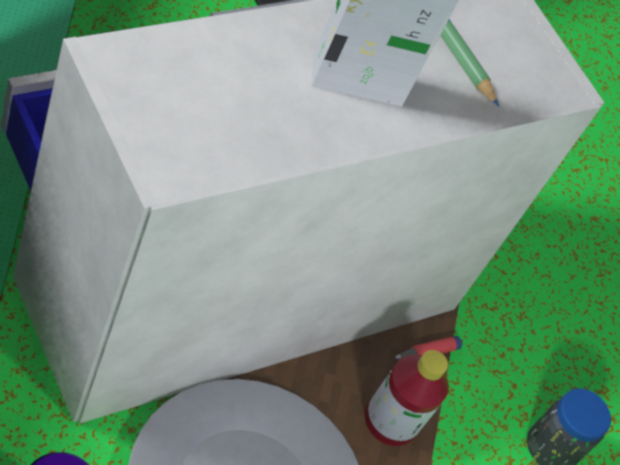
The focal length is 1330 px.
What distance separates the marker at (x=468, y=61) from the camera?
1.31 m

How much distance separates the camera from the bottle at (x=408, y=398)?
1.45 m

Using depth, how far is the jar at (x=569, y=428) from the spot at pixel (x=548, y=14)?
0.79 m

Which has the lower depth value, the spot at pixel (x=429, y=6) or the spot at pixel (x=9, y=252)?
the spot at pixel (x=429, y=6)

